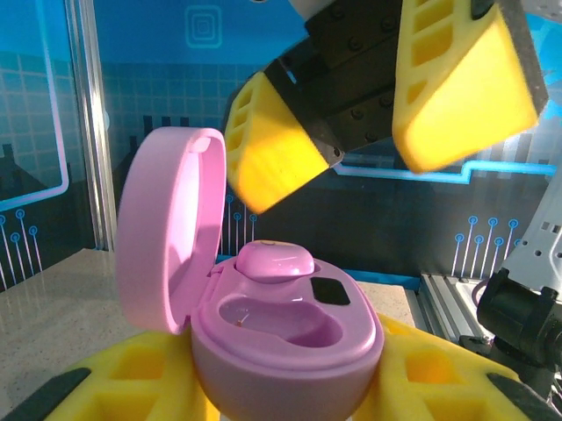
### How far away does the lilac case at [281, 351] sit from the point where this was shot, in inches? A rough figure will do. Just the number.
2

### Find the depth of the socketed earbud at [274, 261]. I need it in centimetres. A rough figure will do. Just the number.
9

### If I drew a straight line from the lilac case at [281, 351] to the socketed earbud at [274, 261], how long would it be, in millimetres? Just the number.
33

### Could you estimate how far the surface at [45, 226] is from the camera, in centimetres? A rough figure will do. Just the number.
67

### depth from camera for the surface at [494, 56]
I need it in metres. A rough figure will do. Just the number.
0.08

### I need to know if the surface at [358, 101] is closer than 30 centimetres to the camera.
Yes.

